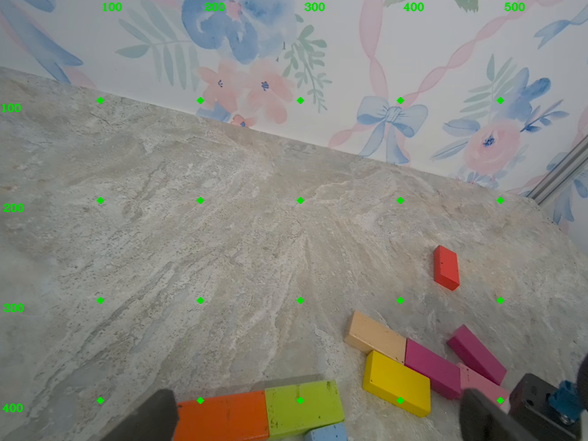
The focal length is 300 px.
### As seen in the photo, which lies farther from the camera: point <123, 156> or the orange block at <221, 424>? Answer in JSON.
{"estimate": "point <123, 156>"}

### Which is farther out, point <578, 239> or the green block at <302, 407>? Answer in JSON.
{"estimate": "point <578, 239>"}

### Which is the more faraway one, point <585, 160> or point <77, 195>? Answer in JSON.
{"estimate": "point <585, 160>"}

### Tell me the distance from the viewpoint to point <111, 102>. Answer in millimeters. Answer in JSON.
{"estimate_mm": 423}

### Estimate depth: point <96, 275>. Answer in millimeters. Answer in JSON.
{"estimate_mm": 258}

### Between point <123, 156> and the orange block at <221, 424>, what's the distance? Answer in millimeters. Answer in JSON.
{"estimate_mm": 290}

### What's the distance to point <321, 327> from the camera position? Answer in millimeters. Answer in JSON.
{"estimate_mm": 282}

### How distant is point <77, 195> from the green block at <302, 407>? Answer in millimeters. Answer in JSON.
{"estimate_mm": 277}

